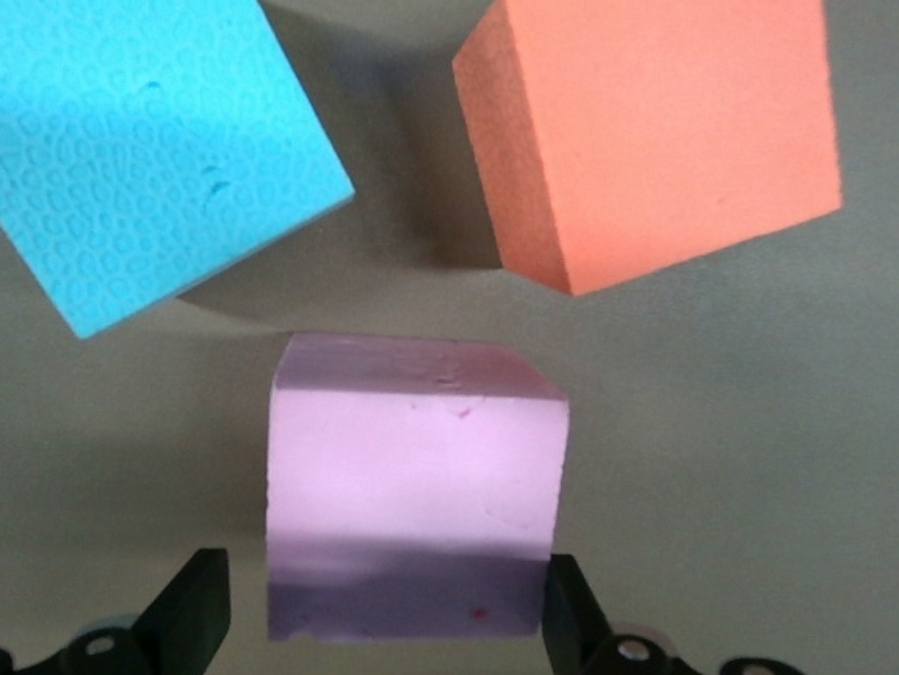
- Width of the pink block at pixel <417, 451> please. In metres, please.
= 0.064
